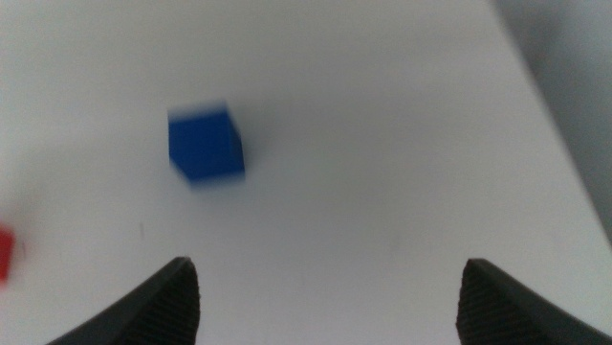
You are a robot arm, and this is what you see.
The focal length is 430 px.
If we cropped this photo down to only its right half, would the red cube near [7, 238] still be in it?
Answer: no
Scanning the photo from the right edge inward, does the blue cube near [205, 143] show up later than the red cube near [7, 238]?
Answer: no
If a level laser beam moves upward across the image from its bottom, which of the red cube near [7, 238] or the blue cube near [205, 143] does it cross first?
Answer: the red cube
